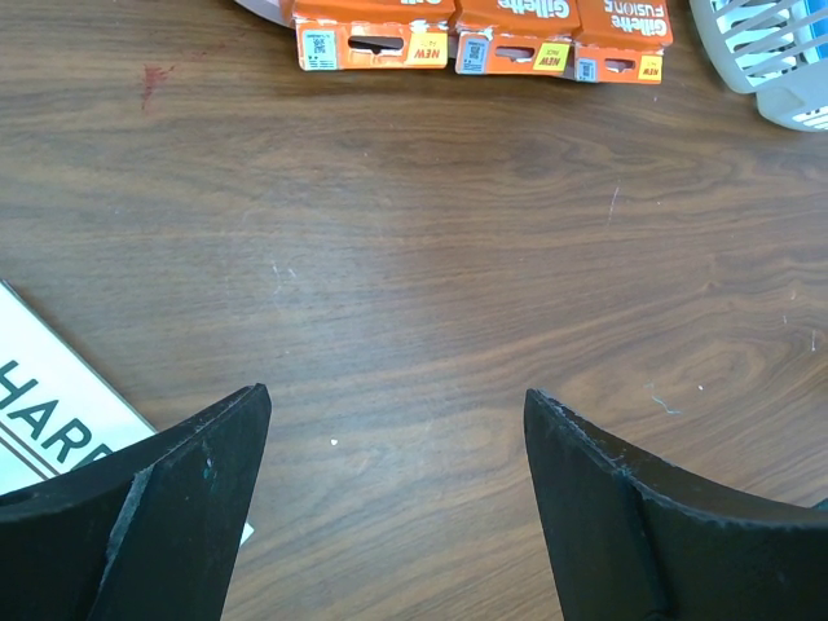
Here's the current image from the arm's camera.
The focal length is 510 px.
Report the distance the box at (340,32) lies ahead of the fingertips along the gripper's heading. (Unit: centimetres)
21.8 centimetres.
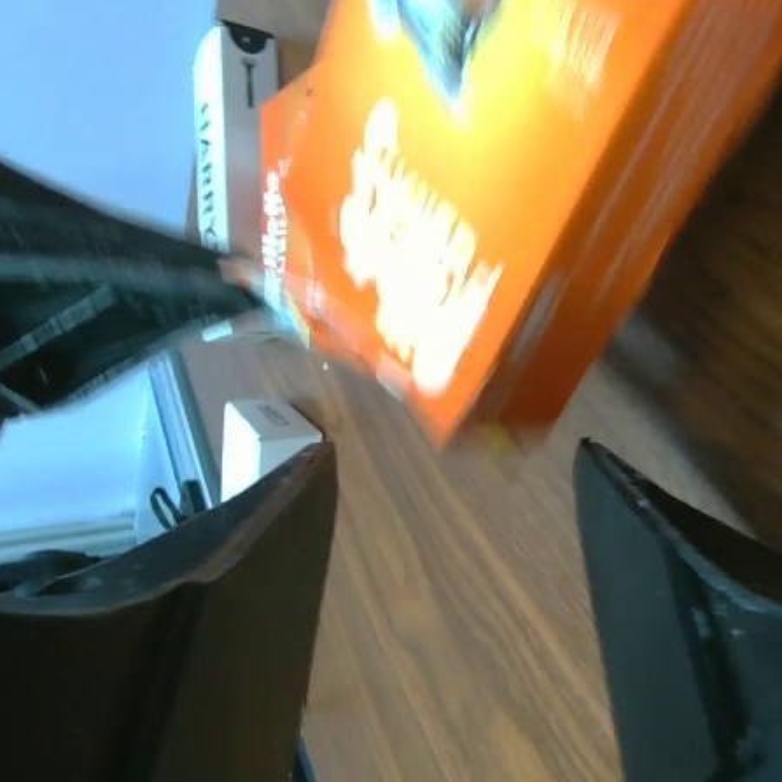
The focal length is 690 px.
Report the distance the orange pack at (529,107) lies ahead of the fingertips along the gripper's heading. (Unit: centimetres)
2.0 centimetres.
